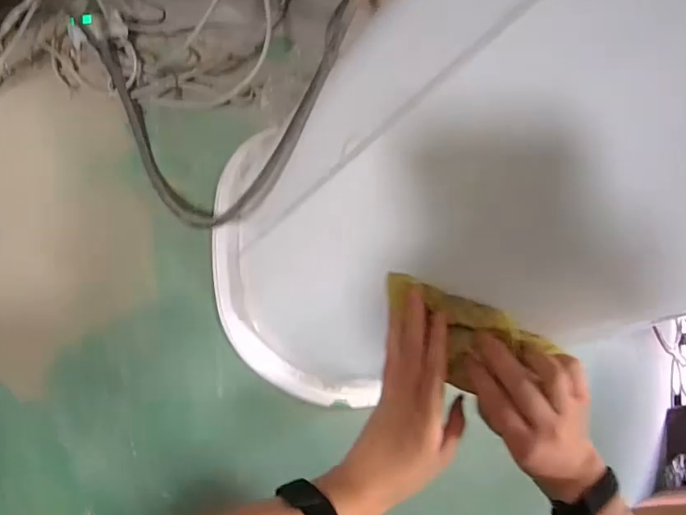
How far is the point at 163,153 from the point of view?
2.138ft

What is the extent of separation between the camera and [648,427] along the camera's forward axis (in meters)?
1.22

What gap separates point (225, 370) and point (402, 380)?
308 millimetres

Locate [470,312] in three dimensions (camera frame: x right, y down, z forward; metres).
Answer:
(0.091, 0.038, 0.352)

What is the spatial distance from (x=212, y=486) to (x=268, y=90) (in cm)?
58.1

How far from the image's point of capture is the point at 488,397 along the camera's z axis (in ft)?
1.09

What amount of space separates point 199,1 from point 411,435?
0.69m

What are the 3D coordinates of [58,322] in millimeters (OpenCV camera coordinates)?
(-317, 74, 498)

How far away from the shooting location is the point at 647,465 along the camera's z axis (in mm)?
1154

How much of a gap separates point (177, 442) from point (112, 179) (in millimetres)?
339

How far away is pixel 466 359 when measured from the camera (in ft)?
1.14

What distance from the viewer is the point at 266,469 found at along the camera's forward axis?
599mm

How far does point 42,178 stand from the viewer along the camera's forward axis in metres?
0.54

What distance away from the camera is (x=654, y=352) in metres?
1.32

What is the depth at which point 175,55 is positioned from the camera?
68.0 centimetres

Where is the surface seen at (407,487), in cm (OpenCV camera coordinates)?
(5.2, 16.7, 34.3)
